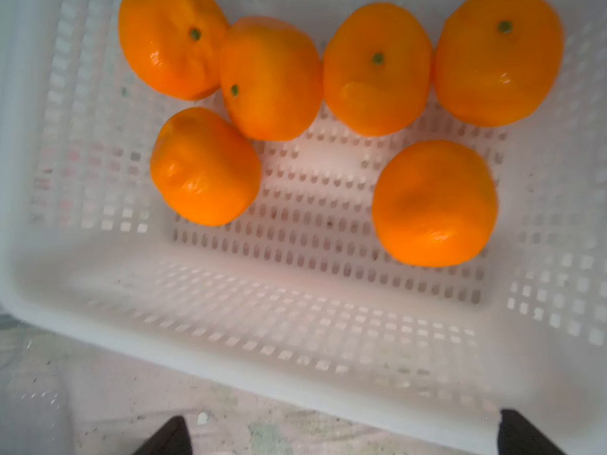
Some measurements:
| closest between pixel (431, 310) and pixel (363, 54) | Pixel (363, 54). |
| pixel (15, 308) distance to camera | 21.5 centimetres. |
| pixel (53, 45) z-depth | 21.9 centimetres. |
